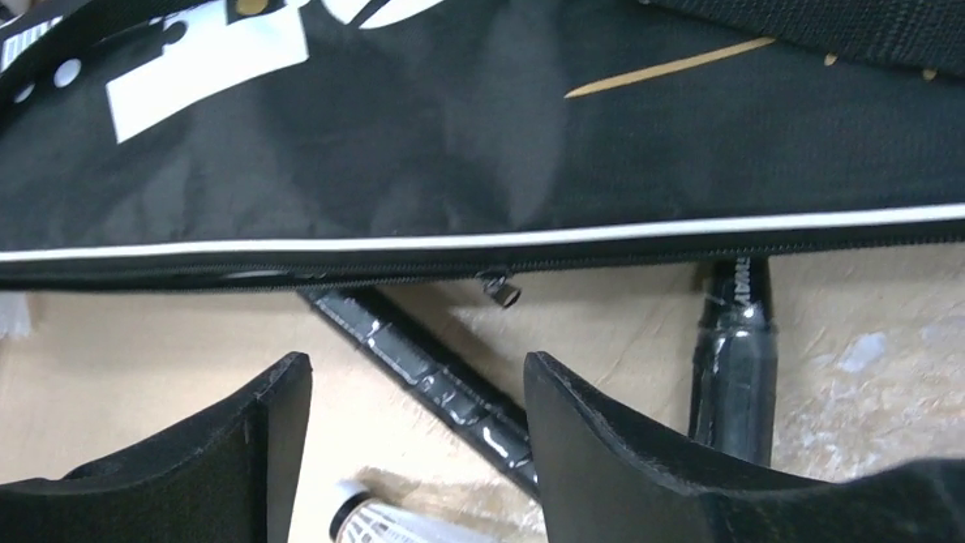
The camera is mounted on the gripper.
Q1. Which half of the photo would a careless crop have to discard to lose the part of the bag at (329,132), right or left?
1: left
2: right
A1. 1

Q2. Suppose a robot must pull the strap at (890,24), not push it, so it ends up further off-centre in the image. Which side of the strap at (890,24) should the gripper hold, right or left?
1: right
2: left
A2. 1

